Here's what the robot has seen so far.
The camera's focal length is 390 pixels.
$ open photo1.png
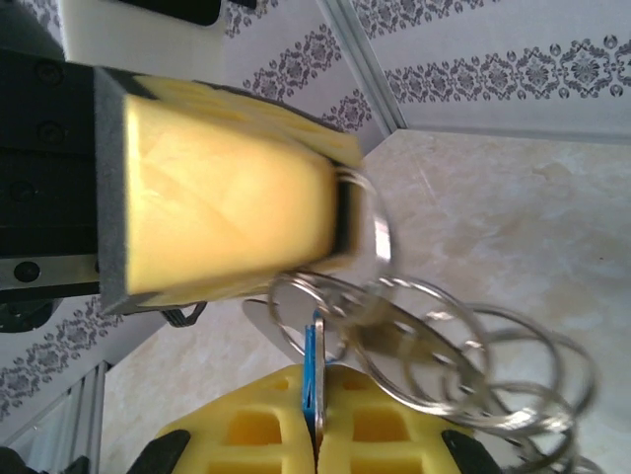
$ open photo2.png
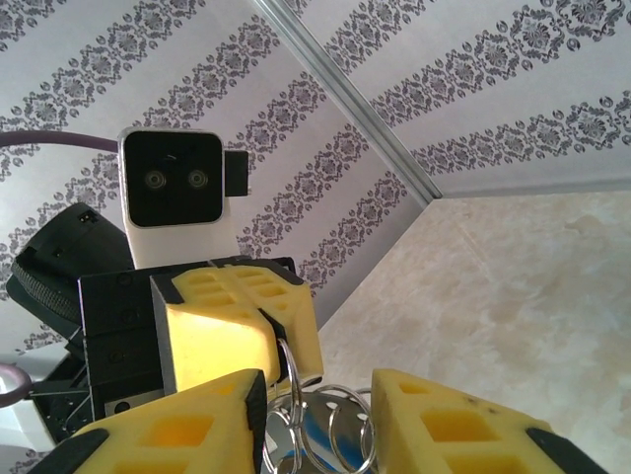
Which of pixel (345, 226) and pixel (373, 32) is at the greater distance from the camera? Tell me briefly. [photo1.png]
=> Looks like pixel (373, 32).
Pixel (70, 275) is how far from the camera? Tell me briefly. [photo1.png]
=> About 0.112 meters from the camera.
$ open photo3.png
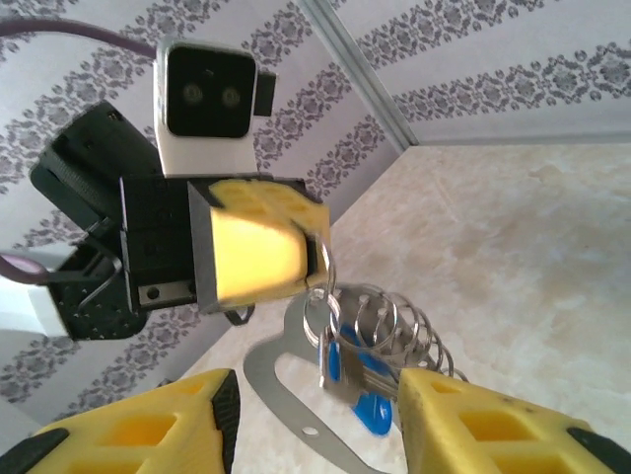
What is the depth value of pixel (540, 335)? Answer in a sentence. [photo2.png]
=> The camera is 0.393 meters from pixel (540, 335).
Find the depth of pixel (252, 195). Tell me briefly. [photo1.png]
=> Close to 0.060 meters.
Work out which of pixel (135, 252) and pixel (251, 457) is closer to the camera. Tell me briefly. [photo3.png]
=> Pixel (135, 252).
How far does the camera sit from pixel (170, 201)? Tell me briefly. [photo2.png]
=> Maybe 0.174 meters.
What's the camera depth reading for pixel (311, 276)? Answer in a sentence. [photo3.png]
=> The camera is 0.135 meters from pixel (311, 276).
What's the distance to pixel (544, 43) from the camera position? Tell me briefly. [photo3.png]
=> Maybe 0.476 meters.
